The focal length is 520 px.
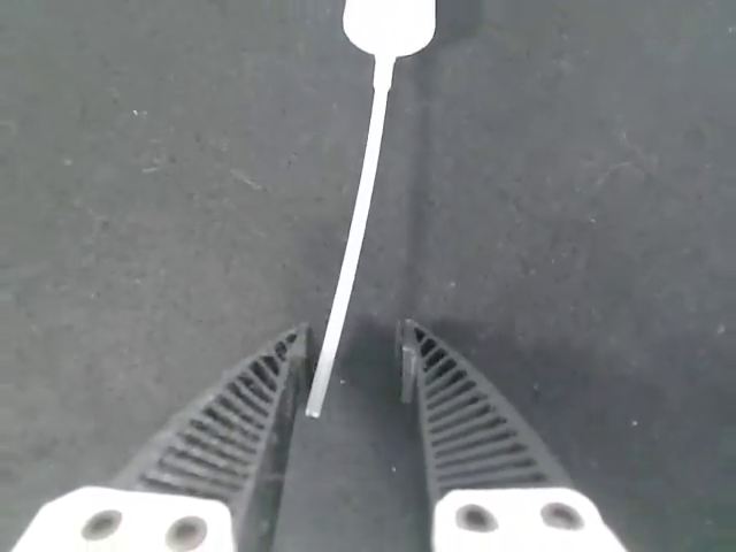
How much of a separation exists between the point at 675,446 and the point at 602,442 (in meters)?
0.016

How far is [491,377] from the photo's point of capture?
5.03 inches

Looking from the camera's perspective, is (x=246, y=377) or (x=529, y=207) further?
(x=529, y=207)

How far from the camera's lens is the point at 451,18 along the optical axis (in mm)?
143

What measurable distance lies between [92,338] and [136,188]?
1.67 inches

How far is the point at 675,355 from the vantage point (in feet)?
0.407

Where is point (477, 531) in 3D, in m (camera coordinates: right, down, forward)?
(0.017, 0.037, 0.075)

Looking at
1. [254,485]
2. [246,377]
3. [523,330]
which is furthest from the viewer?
[523,330]

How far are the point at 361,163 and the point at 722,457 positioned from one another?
11.1cm

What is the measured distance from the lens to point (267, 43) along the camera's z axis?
0.487 ft

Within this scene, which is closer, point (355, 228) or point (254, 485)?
point (254, 485)

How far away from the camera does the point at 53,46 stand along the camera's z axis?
156 millimetres

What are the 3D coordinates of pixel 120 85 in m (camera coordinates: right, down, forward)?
(-0.070, -0.053, 0.151)

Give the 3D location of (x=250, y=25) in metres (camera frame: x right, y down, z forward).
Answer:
(-0.032, -0.069, 0.150)

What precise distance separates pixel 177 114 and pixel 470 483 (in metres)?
0.122

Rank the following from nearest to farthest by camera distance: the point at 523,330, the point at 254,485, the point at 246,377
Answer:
the point at 254,485 → the point at 246,377 → the point at 523,330

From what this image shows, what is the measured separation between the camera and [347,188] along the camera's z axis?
0.139m

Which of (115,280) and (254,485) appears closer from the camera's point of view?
(254,485)

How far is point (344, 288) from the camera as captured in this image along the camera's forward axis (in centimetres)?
13.5

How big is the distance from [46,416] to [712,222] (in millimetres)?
176

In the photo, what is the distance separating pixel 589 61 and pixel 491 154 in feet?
0.116

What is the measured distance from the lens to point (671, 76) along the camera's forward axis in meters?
0.134

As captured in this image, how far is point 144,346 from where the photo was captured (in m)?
0.138
